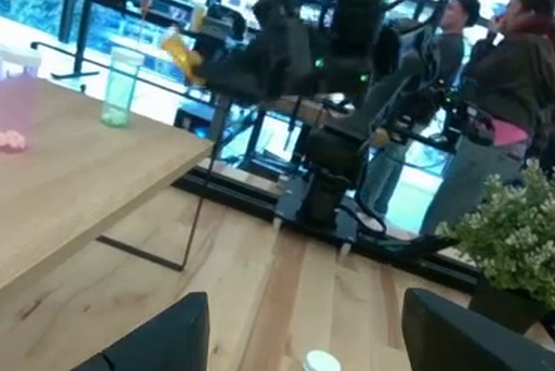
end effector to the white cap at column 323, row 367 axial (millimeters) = 200
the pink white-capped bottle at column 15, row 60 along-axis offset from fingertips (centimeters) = 20
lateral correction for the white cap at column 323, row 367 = right
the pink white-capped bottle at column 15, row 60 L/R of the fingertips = left
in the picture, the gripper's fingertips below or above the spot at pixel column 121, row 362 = above
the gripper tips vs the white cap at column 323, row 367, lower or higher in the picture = higher
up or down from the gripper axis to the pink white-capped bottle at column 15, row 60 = up
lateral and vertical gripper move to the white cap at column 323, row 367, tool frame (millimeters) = right 35, down 160
